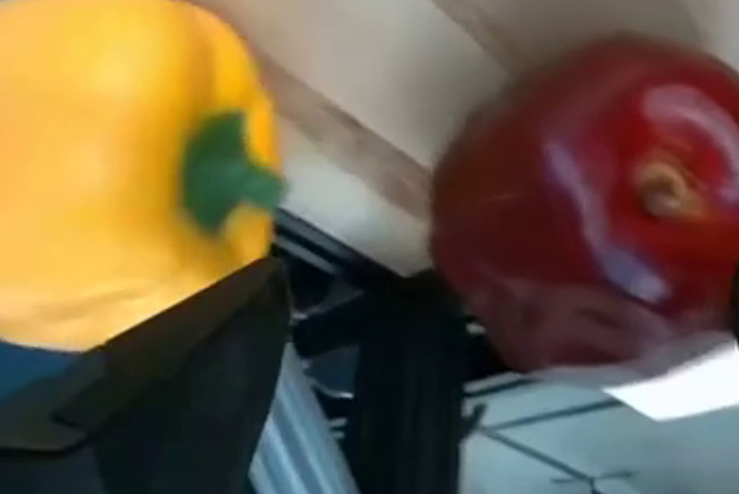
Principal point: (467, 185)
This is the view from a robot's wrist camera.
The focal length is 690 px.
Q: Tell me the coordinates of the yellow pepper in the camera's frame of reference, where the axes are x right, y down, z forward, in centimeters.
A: (-7.7, -0.4, 12.7)
